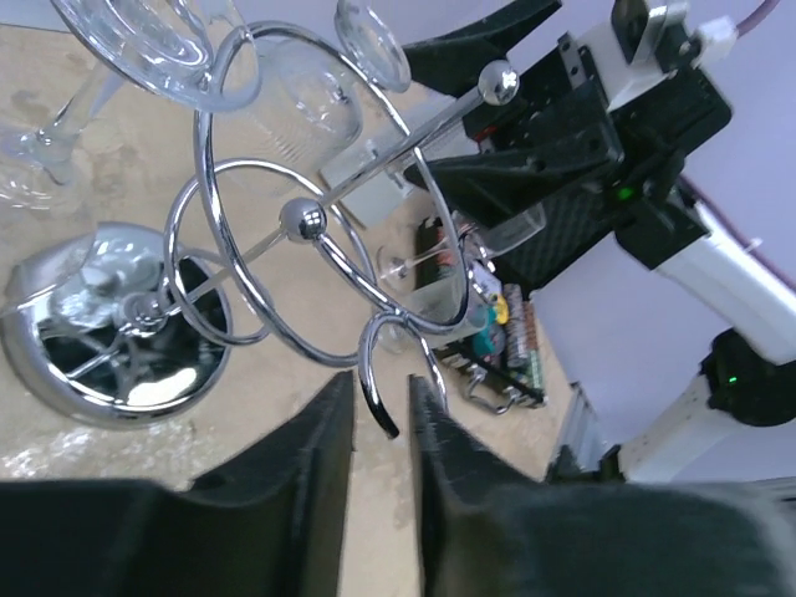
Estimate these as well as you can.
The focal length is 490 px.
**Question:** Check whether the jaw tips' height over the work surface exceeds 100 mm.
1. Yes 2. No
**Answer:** 1

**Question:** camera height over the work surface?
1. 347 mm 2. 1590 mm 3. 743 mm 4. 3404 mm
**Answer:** 1

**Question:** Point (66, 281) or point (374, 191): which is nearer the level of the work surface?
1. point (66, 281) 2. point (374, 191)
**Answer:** 1

